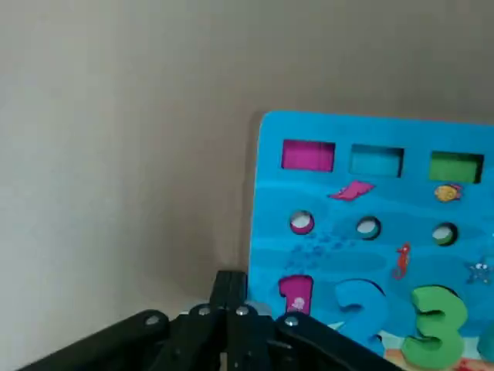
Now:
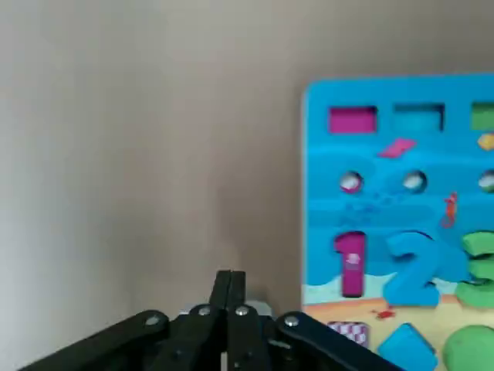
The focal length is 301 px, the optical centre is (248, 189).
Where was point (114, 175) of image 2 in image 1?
[204, 208]
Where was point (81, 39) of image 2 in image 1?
[185, 51]
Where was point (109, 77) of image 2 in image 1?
[213, 98]
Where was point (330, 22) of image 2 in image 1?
[472, 67]
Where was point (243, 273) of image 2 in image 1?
on the gripper
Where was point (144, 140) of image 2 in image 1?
[246, 172]
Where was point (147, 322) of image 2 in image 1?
on the gripper
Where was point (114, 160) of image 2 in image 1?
[206, 191]
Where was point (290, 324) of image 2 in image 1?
on the gripper
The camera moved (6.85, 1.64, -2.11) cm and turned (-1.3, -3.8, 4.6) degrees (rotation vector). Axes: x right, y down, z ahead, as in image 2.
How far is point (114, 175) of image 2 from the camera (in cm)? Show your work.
In image 1: (204, 208)
Lens distortion: small
With the camera's turn undone = (204, 208) rotated by (1.3, 3.8, -4.6) degrees = (226, 204)
Parallax in x = 226 - 114 = 112 px
Pixels from centre = 226 - 248 = -22 px
Depth = (focal length · move right - pixels from centre · move ahead) / parallax = (301 · 6.85 - (-22) · (-2.11)) / 112 = (2061.85 - 46.42) / 112 = 2015.43 / 112 = 18.0 cm
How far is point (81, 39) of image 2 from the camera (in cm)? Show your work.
In image 1: (185, 51)
Lens distortion: small
With the camera's turn undone = (185, 51) rotated by (1.3, 3.8, -4.6) degrees = (194, 49)
Parallax in x = 194 - 81 = 113 px
Pixels from centre = 194 - 248 = -54 px
Depth = (focal length · move right - pixels from centre · move ahead) / parallax = (301 · 6.85 - (-54) · (-2.11)) / 113 = (2061.85 - 113.94) / 113 = 1947.91 / 113 = 17.2 cm
